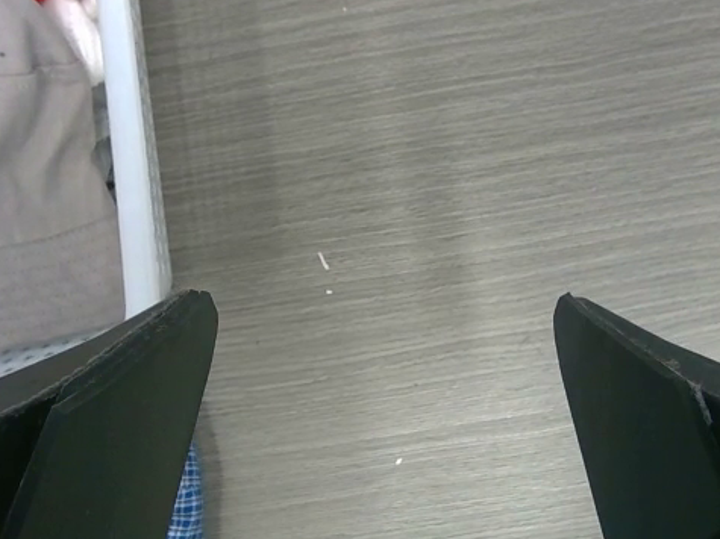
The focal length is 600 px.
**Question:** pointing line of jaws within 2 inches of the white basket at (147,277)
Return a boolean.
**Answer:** False

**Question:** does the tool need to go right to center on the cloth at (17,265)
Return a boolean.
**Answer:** False

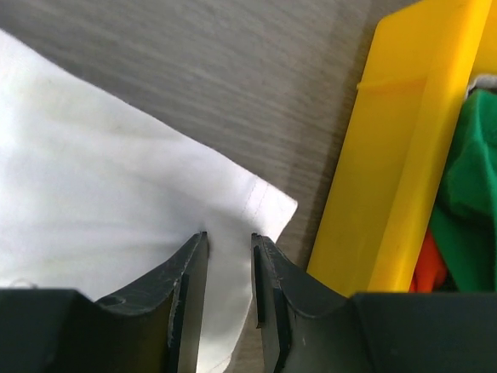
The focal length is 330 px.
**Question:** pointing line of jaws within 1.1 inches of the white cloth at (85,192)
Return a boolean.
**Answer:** False

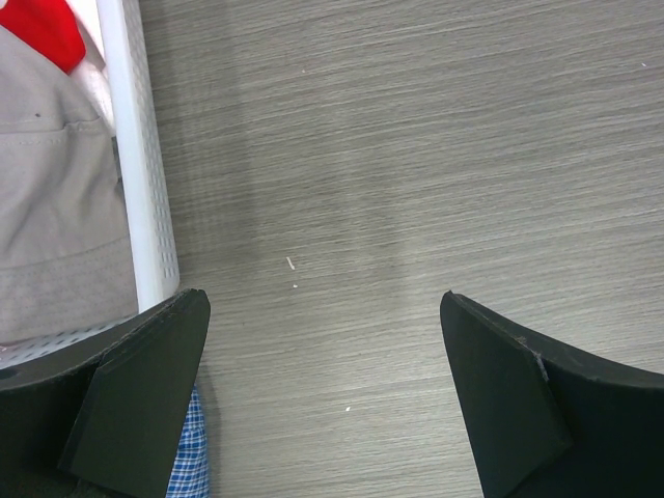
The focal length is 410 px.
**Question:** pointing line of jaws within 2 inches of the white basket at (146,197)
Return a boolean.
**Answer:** False

